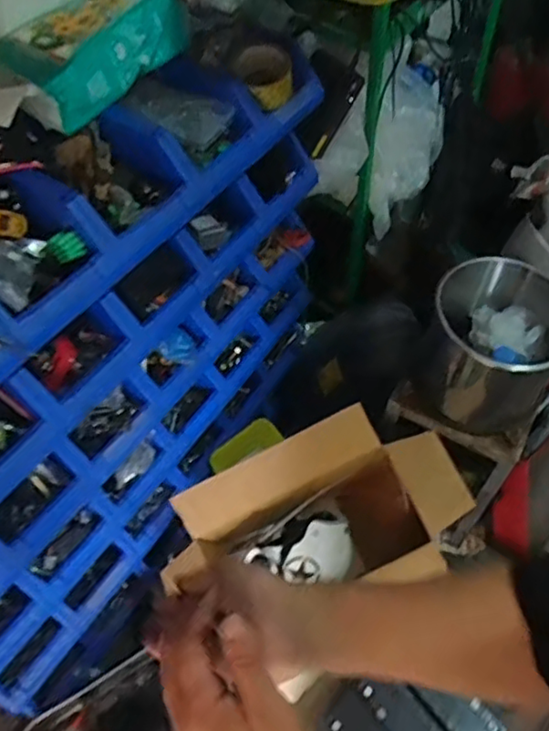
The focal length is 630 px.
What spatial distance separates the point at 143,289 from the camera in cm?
93.5

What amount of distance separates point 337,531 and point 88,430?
1.551 ft

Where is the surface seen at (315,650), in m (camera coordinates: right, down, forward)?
(0.030, 0.209, 0.476)

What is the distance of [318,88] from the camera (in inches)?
39.87

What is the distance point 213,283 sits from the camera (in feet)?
3.349

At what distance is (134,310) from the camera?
0.923 metres

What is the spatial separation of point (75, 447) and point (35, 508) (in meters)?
0.119

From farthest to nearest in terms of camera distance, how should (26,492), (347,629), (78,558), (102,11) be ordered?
1. (78,558)
2. (26,492)
3. (102,11)
4. (347,629)

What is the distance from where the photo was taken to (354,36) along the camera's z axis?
3.650 feet

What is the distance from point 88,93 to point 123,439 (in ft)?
1.694

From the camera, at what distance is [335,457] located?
46.81 inches

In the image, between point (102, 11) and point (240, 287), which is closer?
point (102, 11)

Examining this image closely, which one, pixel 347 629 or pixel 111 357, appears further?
pixel 111 357

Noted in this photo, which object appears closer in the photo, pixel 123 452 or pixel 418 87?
pixel 123 452

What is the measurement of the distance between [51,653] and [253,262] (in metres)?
0.789

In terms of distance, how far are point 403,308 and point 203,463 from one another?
554 mm

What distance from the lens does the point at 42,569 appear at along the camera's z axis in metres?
1.073

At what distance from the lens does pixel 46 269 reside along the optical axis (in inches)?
31.02

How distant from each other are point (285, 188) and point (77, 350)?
44.8 centimetres

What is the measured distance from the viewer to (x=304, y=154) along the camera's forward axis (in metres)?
1.112

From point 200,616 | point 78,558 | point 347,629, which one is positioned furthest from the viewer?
point 78,558

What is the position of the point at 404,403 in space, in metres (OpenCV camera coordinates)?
(0.241, 0.069, 1.163)

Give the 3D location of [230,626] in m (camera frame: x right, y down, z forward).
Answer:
(-0.027, 0.164, 0.411)
